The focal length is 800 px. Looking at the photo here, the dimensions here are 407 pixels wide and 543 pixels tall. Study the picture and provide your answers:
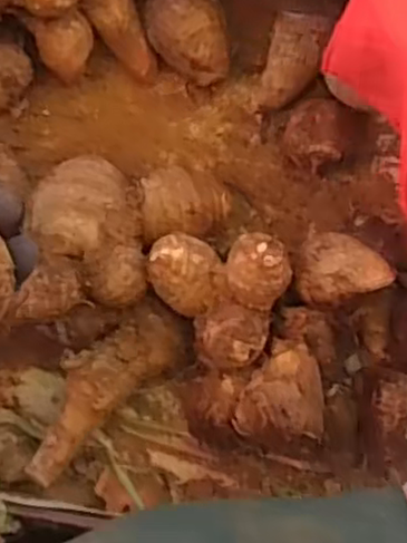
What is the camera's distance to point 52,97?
1.701 feet

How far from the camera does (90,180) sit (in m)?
0.446

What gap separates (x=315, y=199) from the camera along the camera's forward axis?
496 millimetres

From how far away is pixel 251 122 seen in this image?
506mm

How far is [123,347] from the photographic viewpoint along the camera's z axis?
1.444ft

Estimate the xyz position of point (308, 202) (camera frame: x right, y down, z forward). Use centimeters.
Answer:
(6.5, -4.3, 49.6)

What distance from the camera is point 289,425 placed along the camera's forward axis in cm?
39.0

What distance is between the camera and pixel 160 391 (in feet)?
1.553

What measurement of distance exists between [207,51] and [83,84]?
88mm

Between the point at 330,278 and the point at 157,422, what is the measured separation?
14.2 centimetres

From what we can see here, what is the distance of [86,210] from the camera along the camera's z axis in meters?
0.430

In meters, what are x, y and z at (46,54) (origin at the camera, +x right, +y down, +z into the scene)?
(-0.096, -0.133, 0.497)

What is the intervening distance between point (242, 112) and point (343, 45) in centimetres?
10.3

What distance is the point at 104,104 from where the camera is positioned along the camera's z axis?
51.7cm

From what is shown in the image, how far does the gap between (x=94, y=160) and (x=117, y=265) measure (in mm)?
72

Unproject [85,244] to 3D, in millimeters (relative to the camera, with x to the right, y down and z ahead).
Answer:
(-63, -14, 428)

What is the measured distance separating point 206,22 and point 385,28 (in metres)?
0.127
